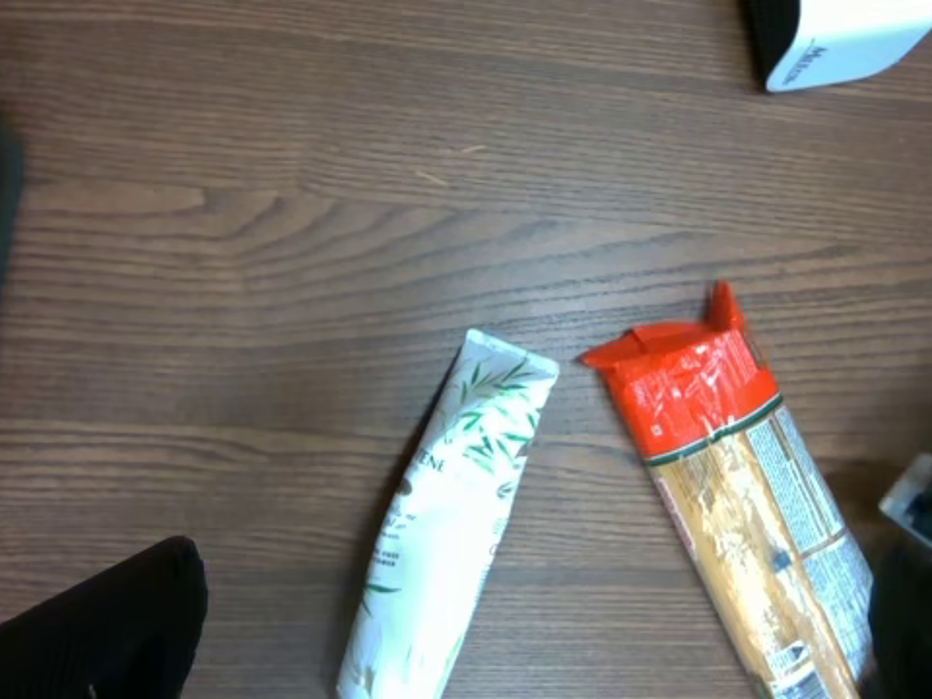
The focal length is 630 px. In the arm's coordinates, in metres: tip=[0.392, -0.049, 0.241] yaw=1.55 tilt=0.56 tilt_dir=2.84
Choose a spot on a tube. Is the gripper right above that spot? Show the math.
Tube: at (449, 515)
Spot straight below the gripper: (455, 457)
Gap right in the image ≈ -0.002 m
Gap up in the image ≈ -0.026 m
Image right, in the arm's axes = (cos(yaw), sin(yaw)) = (cos(1.55), sin(1.55)) = (0.021, 1.000)
Image up, in the arm's axes = (-sin(yaw), cos(yaw)) = (-1.000, 0.021)
Move = gap right × image right + gap up × image up = -0.002 × (0.021, 1.000) + (-0.026) × (-1.000, 0.021) = (0.026, -0.003) m
Target = tip + move = (0.392, -0.049) + (0.026, -0.003) = (0.418, -0.052) m
Length of the move = √(0.026² + (-0.003)²) = 0.026 m
Lined up (within 0.02 m)? 0.026 ≥ 0.02, so no
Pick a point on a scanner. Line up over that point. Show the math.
Scanner: at (843, 35)
Spot straight below the gripper: (455, 457)
Gap right in the image ≈ 0.200 m
Gap up in the image ≈ 0.220 m
Image right, in the arm's axes = (cos(yaw), sin(yaw)) = (cos(1.55), sin(1.55)) = (0.021, 1.000)
Image up, in the arm's axes = (-sin(yaw), cos(yaw)) = (-1.000, 0.021)
Move = gap right × image right + gap up × image up = 0.200 × (0.021, 1.000) + 0.220 × (-1.000, 0.021) = (-0.216, 0.205) m
Target = tip + move = (0.392, -0.049) + (-0.216, 0.205) = (0.176, 0.156) m
Length of the move = √((-0.216)² + 0.205²) = 0.298 m
Lined up already (within 0.02 m)? 0.298 ≥ 0.02, so no
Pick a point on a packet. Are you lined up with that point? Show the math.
Packet: at (748, 515)
Spot straight below the gripper: (455, 457)
Gap right in the image ≈ 0.156 m
Gap up in the image ≈ -0.033 m
Image right, in the arm's axes = (cos(yaw), sin(yaw)) = (cos(1.55), sin(1.55)) = (0.021, 1.000)
Image up, in the arm's axes = (-sin(yaw), cos(yaw)) = (-1.000, 0.021)
Move = gap right × image right + gap up × image up = 0.156 × (0.021, 1.000) + (-0.033) × (-1.000, 0.021) = (0.036, 0.155) m
Target = tip + move = (0.392, -0.049) + (0.036, 0.155) = (0.428, 0.106) m
Length of the move = √(0.036² + 0.155²) = 0.159 m
Lined up (within 0.02 m)? 0.159 ≥ 0.02, so no
